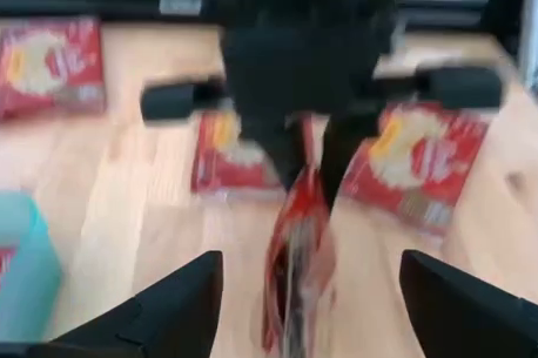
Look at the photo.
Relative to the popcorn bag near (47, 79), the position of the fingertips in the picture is lower.
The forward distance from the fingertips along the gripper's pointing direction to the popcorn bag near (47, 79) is 11.9 inches.
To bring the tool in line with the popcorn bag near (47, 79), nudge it left.
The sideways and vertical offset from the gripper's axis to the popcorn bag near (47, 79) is 9.5 inches left and 1.8 inches up.
